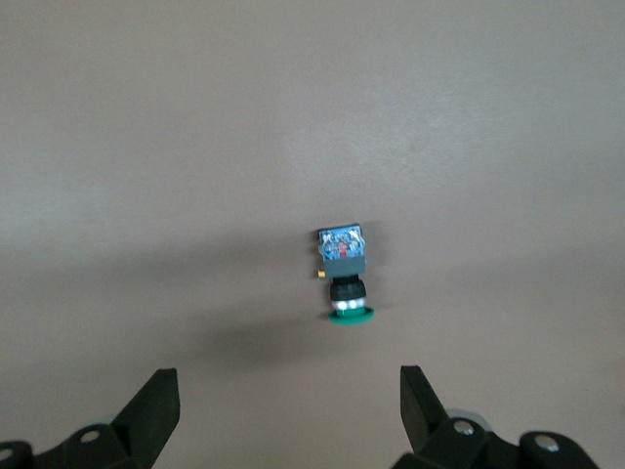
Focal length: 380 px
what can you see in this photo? two black gripper fingers and a small part with a blue block and a round green end, on a plain greyish-beige surface.
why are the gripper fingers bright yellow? they aren't yellow, the gripper fingers are black.
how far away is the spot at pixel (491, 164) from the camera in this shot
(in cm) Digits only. 30.6
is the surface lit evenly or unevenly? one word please unevenly
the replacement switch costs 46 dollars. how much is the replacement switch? it costs 46 dollars.
